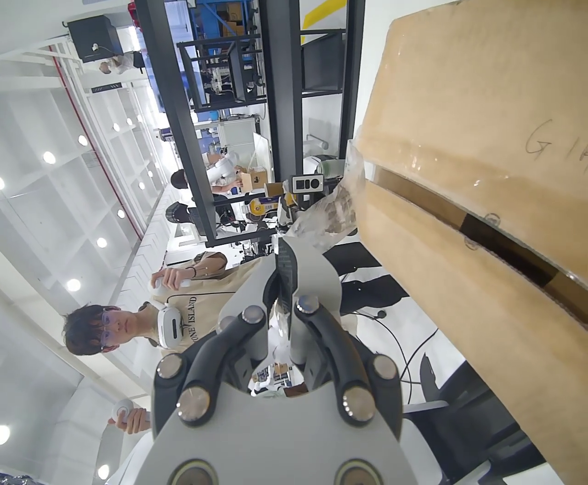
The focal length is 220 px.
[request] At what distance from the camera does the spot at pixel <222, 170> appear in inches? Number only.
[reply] 56.8
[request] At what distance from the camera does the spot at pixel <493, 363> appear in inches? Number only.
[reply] 6.3
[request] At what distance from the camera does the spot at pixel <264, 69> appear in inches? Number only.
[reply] 30.1
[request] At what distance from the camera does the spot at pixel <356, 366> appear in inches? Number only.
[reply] 2.6
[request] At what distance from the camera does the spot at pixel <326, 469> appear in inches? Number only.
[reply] 2.0
